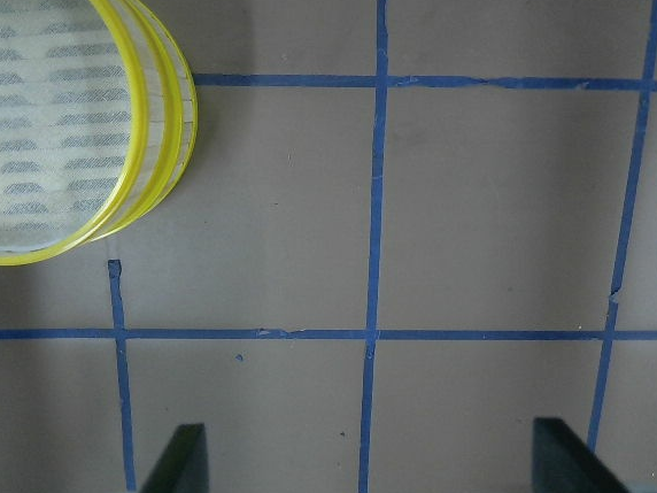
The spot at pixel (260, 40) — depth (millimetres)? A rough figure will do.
452 millimeters.
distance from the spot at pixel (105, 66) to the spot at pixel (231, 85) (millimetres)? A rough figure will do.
117 millimeters.
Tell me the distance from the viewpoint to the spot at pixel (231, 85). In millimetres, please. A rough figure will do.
461 millimeters.
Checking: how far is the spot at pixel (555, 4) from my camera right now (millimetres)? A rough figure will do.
443 millimeters.
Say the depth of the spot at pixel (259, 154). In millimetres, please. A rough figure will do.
476 millimeters.
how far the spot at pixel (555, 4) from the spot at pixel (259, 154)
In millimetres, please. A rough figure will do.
280 millimeters.
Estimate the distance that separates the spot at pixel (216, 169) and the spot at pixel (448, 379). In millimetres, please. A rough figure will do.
304 millimeters.
